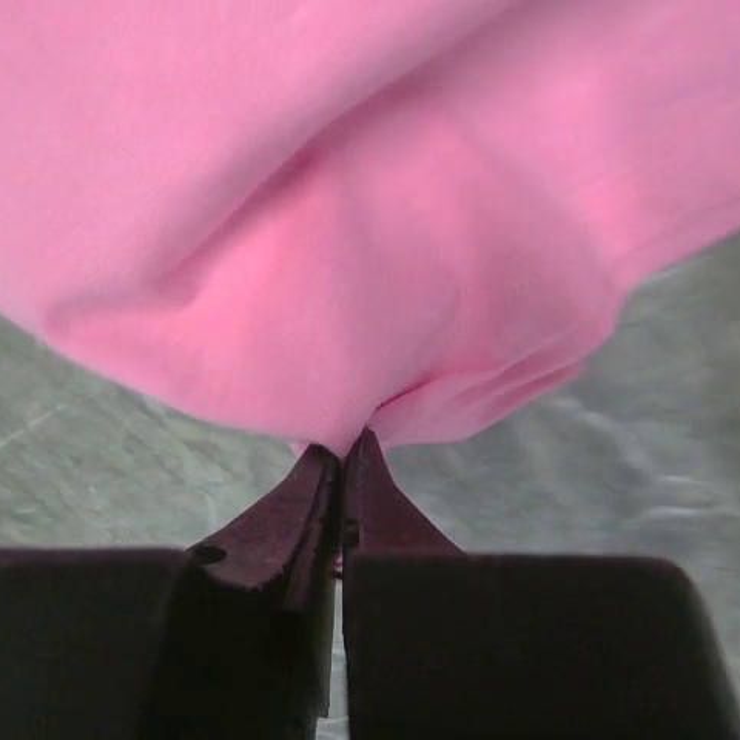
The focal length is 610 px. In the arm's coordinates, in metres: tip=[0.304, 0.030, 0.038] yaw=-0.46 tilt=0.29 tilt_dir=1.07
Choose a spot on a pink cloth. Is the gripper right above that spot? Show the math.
Pink cloth: at (306, 219)
Spot straight below the gripper: (347, 412)
Error right in the image ≈ -0.010 m
Error up in the image ≈ 0.047 m
Image right, in the arm's axes = (cos(yaw), sin(yaw)) = (cos(-0.46), sin(-0.46)) = (0.896, -0.444)
Image up, in the arm's axes = (-sin(yaw), cos(yaw)) = (0.444, 0.896)
Move = error right × image right + error up × image up = -0.010 × (0.896, -0.444) + 0.047 × (0.444, 0.896) = (0.012, 0.047) m
Target = tip + move = (0.304, 0.030) + (0.012, 0.047) = (0.316, 0.077) m
Length of the move = √(0.012² + 0.047²) = 0.049 m
Lined up (within 0.02 m)? 0.049 ≥ 0.02, so no
